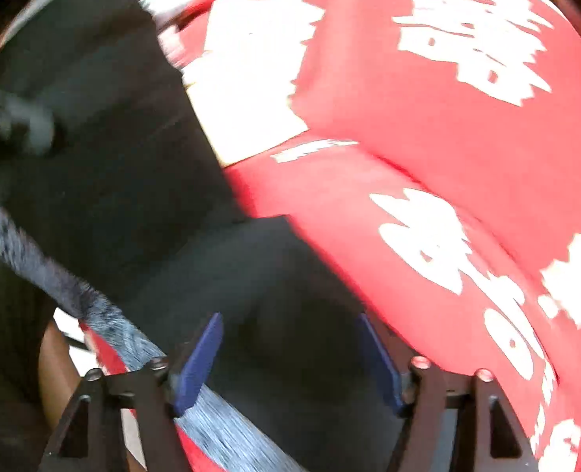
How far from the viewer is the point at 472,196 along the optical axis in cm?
29.6

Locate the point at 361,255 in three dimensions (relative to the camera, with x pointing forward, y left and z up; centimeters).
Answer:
(26.2, -7.9, -2.1)

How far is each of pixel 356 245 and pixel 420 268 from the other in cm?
8.5

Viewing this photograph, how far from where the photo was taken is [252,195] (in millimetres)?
303

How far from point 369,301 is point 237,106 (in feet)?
1.49

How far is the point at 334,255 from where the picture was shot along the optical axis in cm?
25.7

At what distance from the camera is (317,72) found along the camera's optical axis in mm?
400

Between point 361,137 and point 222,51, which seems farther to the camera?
point 222,51

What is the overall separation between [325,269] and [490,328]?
0.24m

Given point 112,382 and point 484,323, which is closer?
point 112,382

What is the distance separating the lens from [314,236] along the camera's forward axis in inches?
10.63

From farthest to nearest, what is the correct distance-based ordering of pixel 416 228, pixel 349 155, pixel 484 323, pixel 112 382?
1. pixel 349 155
2. pixel 416 228
3. pixel 484 323
4. pixel 112 382

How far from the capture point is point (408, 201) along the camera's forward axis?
0.35 meters

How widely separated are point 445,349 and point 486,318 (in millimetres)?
97

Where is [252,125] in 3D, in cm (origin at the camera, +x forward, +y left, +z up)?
(42.2, 7.0, 20.9)

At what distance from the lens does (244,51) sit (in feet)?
1.49

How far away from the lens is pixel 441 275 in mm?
255

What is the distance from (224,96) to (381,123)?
1.165ft

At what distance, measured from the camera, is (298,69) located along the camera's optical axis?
16.44 inches

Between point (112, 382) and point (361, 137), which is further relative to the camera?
point (361, 137)

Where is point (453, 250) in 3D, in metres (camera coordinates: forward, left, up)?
(0.286, -0.228, -0.017)

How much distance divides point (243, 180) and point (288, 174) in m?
0.07

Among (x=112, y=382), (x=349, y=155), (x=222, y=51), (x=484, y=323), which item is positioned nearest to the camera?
(x=112, y=382)
